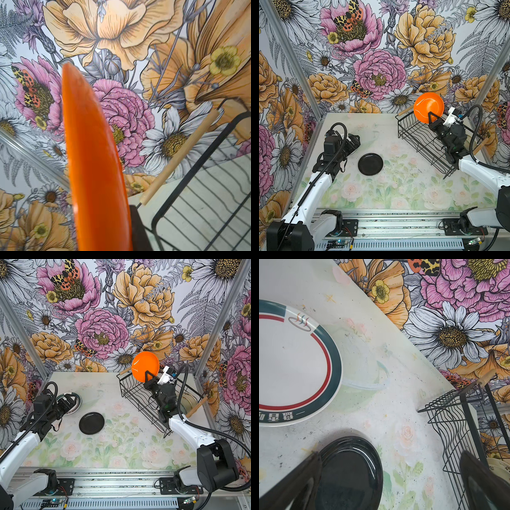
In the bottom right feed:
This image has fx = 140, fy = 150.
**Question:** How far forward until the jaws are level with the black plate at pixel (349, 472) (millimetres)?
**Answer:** 99

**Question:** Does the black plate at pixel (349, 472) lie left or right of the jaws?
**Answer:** left

